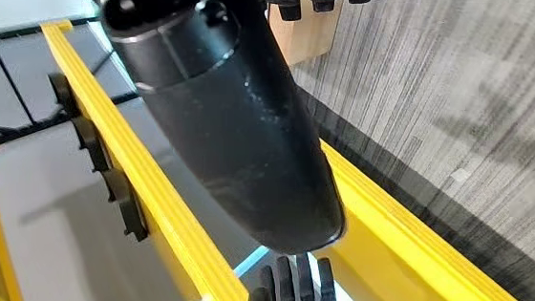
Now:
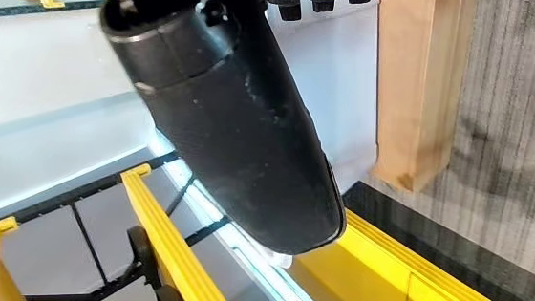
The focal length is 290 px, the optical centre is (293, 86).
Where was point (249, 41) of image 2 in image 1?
on the gripper
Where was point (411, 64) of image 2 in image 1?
out of view
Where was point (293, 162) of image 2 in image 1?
on the gripper
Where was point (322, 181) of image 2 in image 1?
on the gripper
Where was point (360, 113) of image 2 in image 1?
out of view
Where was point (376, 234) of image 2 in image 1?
hidden
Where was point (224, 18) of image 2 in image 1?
on the gripper
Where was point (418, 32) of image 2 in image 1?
out of view
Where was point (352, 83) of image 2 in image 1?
out of view
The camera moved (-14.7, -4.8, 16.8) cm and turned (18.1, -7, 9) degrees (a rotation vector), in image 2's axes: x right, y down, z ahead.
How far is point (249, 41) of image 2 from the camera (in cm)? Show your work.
Same point in image 1: it moves with the camera, so can't triangulate
Depth ≈ 6.6 cm
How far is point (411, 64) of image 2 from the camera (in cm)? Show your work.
Same point in image 1: out of view, so can't triangulate
Depth ≈ 57.0 cm
